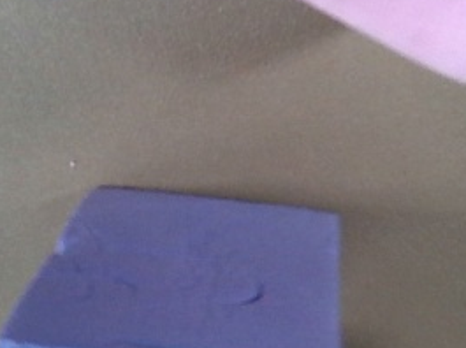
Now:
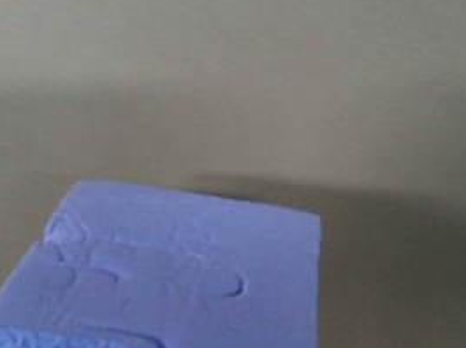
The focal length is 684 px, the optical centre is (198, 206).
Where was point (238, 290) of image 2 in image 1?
moved
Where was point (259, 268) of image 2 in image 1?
moved
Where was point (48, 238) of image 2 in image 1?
moved
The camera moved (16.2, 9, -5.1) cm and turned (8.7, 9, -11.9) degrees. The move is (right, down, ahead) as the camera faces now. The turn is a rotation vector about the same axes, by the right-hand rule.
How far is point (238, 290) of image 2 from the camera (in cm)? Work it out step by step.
Same point in image 1: it moved, so can't triangulate
Depth ≈ 13.0 cm
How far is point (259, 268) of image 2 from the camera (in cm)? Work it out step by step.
Same point in image 1: it moved, so can't triangulate
Depth ≈ 13.7 cm
